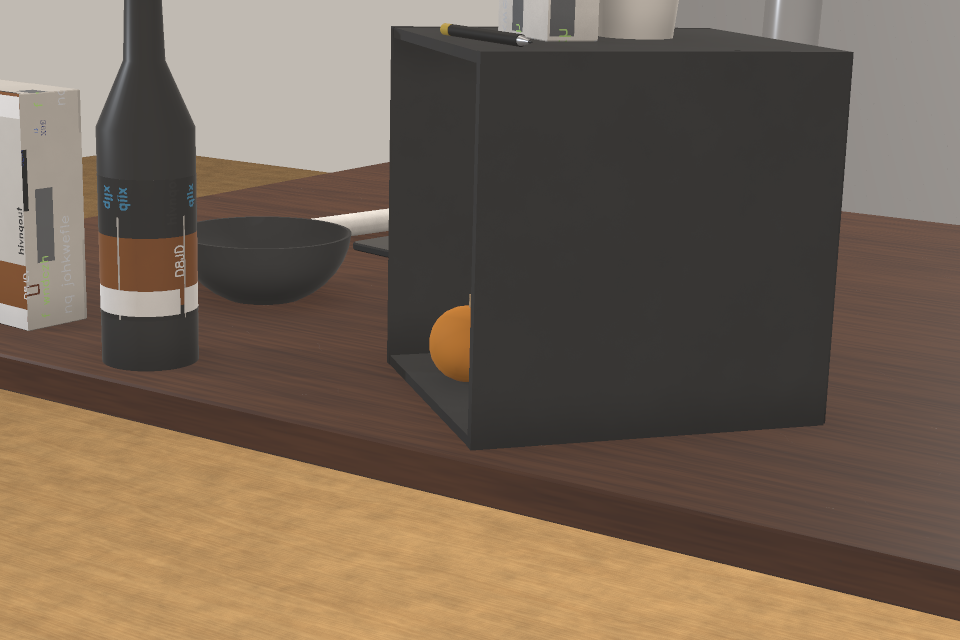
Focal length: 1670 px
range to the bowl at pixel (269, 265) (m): 1.5
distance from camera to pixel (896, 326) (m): 1.5
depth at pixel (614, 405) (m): 1.1
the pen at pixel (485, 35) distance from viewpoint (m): 1.1
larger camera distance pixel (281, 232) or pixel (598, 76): pixel (281, 232)
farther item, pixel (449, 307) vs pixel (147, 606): pixel (147, 606)
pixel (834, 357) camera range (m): 1.4
